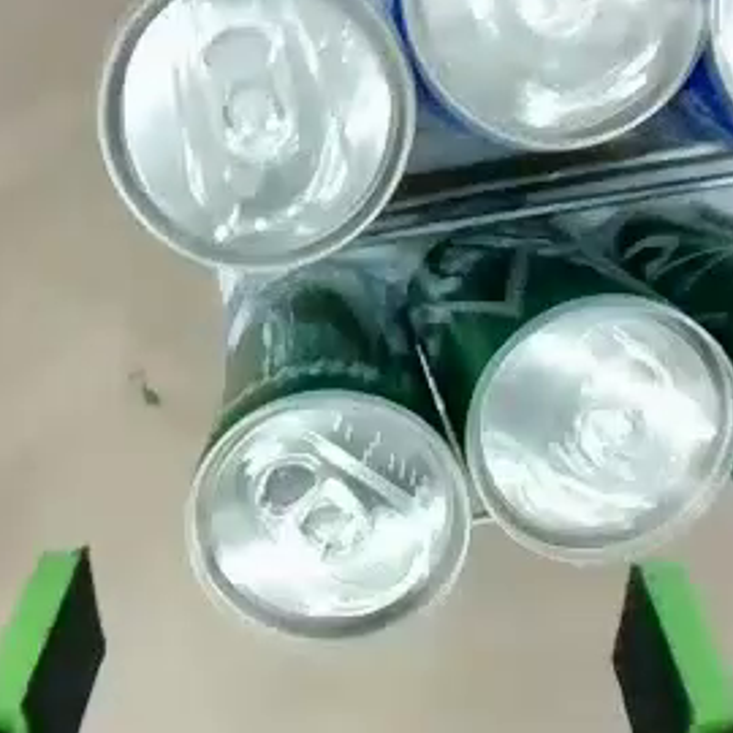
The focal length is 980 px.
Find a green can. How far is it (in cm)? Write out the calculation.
Position in the image: (593, 403)
Endpoints: (456, 431), (704, 334)
Apparent size = √((704 - 456)² + (431 - 334)²) = 266 px
Actual size ≈ 4.8 cm
Distance from the camera = focal length × actual size / apparent size = 980 × 4.8 / 266 = 17.7 cm
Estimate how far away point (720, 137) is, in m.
0.175
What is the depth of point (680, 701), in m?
0.103
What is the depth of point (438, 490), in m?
0.171
